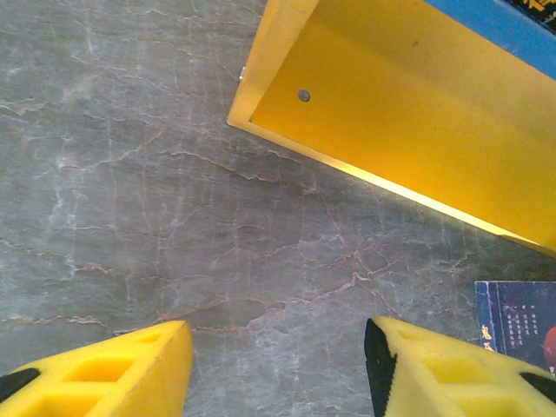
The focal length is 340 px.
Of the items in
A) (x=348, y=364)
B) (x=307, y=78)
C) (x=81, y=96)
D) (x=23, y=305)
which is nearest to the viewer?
(x=23, y=305)

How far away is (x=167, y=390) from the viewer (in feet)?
0.25

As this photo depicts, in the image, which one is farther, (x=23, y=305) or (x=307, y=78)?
(x=307, y=78)

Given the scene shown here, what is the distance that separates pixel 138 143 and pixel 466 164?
24.7 cm

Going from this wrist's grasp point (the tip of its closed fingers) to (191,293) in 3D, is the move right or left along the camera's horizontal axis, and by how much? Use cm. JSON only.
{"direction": "left", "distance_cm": 4.8}

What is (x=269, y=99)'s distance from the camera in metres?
0.23

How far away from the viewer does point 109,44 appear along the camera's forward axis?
21.0 centimetres

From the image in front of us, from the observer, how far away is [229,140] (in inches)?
8.79

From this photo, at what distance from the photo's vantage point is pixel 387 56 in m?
0.27

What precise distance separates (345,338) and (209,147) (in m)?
0.15

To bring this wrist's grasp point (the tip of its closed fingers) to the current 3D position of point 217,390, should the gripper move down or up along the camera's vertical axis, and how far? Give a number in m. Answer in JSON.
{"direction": "down", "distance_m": 0.067}

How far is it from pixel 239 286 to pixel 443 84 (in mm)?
235

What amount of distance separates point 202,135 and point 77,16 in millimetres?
103

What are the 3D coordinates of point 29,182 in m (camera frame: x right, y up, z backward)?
(-0.130, 0.015, -0.180)

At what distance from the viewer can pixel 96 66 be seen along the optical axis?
20.4 centimetres

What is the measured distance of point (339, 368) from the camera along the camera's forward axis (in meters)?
0.22

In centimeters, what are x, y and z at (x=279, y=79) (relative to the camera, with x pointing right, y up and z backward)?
(0.4, 8.8, -23.1)

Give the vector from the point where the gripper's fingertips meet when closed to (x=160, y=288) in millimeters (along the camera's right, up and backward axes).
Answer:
(-65, -10, -98)

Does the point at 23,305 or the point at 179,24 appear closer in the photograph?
the point at 23,305

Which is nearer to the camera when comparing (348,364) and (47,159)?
(47,159)

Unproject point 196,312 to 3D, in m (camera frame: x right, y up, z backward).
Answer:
(-0.044, -0.059, -0.195)

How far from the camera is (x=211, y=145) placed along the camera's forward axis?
0.716 ft

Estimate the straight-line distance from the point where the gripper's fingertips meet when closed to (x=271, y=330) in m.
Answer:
0.12

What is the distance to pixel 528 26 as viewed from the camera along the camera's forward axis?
114 mm

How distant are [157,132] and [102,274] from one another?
88 mm

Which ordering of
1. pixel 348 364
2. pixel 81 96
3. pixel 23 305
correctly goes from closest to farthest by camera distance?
pixel 23 305, pixel 81 96, pixel 348 364

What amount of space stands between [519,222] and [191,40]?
0.965 ft
